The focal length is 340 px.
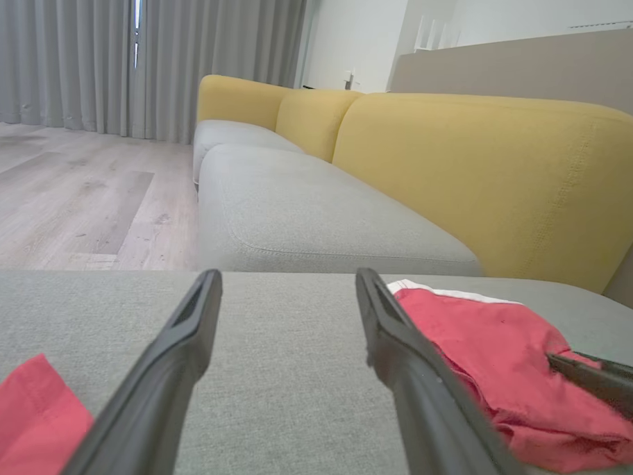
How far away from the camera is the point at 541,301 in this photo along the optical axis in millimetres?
489

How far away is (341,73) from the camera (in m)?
2.406

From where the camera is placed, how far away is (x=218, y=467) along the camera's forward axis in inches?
6.50

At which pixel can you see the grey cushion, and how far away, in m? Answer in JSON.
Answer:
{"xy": [287, 390], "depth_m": 0.223}

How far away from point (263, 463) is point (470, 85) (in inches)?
58.63

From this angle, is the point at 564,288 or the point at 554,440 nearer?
the point at 554,440

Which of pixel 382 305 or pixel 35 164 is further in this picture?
pixel 35 164

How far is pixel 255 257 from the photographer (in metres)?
0.563

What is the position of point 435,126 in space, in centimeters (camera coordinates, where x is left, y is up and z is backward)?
(-34.1, 31.9, -102.6)

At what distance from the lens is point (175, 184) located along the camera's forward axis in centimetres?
195.7

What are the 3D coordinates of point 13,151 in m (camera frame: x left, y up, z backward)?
(1.908, 0.553, -1.954)

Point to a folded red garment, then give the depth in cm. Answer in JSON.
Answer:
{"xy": [486, 363], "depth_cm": 24.7}

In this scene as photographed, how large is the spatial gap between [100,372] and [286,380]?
0.122 meters

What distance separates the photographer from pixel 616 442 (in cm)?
21.3

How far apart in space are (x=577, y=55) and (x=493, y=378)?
1.130 meters

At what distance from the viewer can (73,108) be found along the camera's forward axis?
9.502ft

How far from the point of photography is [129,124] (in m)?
3.106

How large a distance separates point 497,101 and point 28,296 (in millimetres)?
1029

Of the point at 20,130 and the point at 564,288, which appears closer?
the point at 564,288
